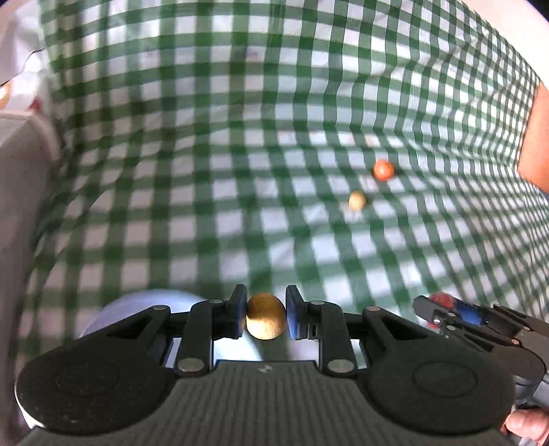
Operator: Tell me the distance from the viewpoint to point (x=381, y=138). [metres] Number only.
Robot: 0.467
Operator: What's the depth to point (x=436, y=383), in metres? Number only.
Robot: 0.044
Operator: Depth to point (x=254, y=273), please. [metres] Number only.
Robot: 0.284
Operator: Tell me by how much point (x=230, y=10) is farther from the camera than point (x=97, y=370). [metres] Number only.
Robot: 0.244
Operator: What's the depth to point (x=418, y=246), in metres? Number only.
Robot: 0.338
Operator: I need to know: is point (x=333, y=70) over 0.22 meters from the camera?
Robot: Yes.
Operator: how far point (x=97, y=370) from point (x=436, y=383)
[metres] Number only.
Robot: 0.086
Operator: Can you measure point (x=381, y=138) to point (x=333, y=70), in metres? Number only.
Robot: 0.173
